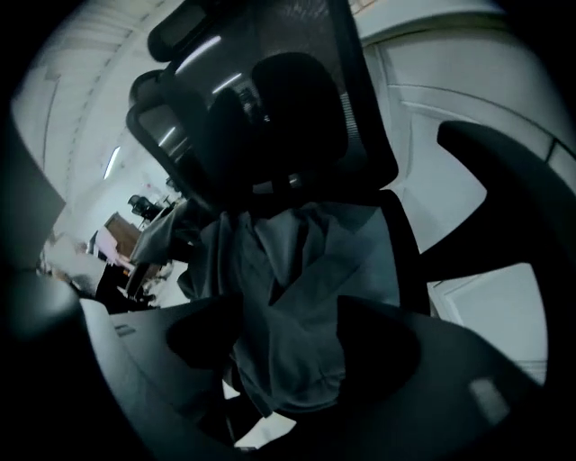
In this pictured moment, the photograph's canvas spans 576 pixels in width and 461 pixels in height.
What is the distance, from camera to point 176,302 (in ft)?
4.451

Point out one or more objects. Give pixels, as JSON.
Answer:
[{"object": "grey garment", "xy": [296, 297]}, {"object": "black mesh-backed office chair", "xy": [270, 100]}]
